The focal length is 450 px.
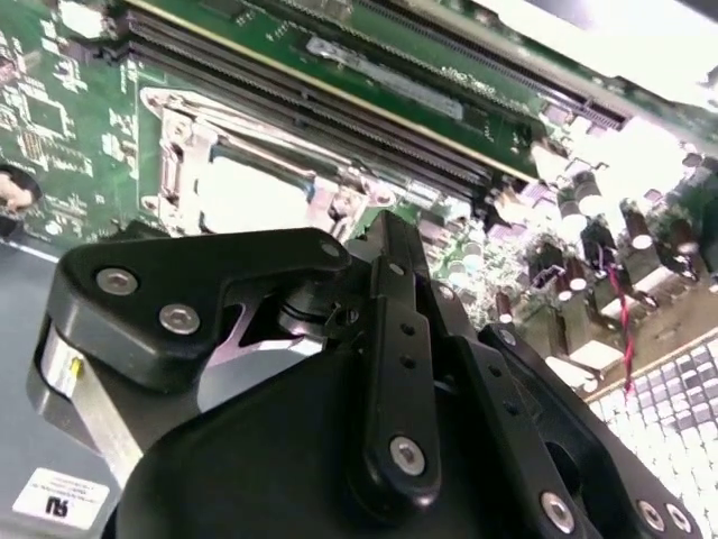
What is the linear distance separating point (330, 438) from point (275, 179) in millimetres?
123

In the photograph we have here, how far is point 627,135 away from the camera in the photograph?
14.3cm

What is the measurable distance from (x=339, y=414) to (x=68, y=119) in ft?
0.583

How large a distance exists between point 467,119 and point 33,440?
0.216 metres

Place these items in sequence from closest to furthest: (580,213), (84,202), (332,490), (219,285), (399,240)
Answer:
(332,490) → (219,285) → (399,240) → (580,213) → (84,202)

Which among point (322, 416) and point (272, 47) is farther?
point (272, 47)

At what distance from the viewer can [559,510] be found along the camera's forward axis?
2.53 inches

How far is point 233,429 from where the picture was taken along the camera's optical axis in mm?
62

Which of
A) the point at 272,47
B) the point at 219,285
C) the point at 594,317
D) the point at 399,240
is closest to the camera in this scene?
the point at 219,285

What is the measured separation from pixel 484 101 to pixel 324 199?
69mm

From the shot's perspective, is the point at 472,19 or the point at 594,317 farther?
the point at 594,317

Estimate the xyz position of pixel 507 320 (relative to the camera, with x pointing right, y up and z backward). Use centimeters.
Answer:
(6.8, -2.4, -20.1)

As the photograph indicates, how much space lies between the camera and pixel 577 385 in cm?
19.4

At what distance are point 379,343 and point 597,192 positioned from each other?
0.369ft

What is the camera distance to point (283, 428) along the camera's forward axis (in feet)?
0.216

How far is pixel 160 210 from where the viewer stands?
20.1 cm

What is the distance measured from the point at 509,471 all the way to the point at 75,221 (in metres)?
0.236

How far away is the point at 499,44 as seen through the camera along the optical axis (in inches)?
2.59

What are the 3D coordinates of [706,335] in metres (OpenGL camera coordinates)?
(0.119, -0.023, -0.150)

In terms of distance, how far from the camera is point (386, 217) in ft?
0.481

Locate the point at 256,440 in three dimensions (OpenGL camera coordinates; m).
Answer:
(-0.014, -0.024, -0.062)

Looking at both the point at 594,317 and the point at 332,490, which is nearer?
the point at 332,490

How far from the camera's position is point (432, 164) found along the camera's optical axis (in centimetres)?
16.2
